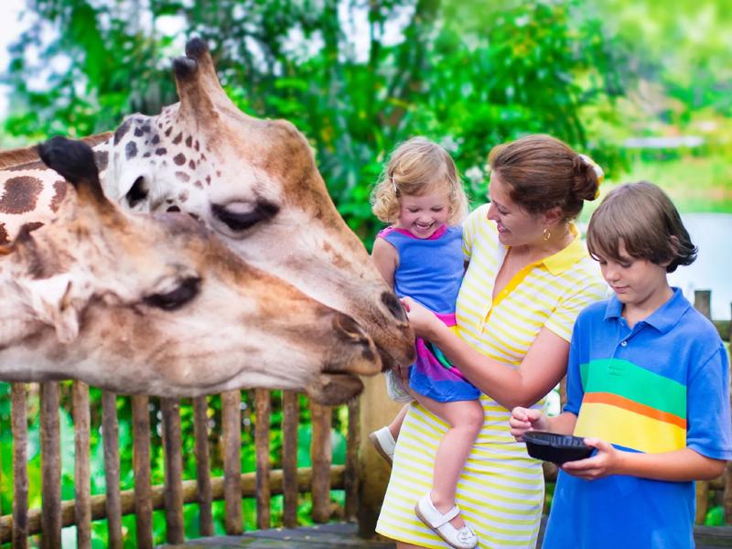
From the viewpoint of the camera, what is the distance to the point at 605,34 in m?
7.30

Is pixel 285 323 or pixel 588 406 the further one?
pixel 588 406

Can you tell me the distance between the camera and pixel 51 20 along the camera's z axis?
25.0 ft

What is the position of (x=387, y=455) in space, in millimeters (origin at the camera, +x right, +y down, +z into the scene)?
(71, 595, 3025)

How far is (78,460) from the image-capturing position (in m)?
4.56

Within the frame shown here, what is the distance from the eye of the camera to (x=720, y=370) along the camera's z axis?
2.16 m

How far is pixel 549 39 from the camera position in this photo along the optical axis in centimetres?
691

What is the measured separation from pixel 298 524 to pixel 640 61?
5.11 meters

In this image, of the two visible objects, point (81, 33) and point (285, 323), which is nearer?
point (285, 323)

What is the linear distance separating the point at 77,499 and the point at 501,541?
281 cm

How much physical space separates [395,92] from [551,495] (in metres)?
3.68

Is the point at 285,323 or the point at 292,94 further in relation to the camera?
the point at 292,94

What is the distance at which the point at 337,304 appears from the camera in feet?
6.36

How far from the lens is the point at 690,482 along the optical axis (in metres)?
2.23

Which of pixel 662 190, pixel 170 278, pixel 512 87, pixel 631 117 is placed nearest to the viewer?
pixel 170 278

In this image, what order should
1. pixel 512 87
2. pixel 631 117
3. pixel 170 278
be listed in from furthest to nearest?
pixel 631 117 > pixel 512 87 > pixel 170 278

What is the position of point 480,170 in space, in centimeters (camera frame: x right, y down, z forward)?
(77, -69, 613)

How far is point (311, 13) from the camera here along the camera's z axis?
286 inches

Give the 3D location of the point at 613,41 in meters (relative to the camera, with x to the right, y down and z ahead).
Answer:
(1.99, -1.87, 7.39)

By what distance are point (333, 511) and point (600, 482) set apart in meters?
3.80

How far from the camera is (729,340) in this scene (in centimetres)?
489

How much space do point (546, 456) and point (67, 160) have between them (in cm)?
120

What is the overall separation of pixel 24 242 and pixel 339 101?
5533 millimetres
